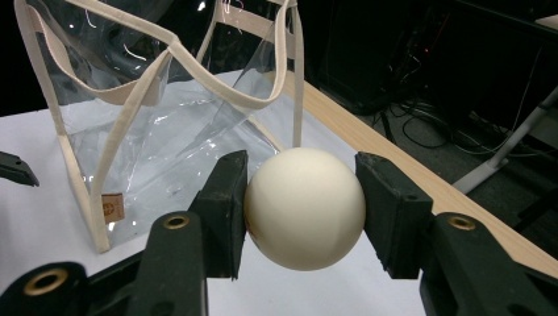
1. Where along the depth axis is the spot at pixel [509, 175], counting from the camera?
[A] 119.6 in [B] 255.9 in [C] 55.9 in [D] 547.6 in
[C] 55.9 in
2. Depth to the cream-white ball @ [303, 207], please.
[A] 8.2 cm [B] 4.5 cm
[A] 8.2 cm
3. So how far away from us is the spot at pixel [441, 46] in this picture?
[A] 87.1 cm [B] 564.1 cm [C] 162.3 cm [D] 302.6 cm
[C] 162.3 cm
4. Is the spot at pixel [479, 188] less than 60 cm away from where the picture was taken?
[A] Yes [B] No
[B] No
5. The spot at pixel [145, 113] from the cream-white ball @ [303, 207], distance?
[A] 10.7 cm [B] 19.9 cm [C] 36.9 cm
[B] 19.9 cm
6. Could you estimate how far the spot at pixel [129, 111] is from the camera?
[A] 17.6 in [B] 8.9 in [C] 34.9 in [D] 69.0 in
[B] 8.9 in
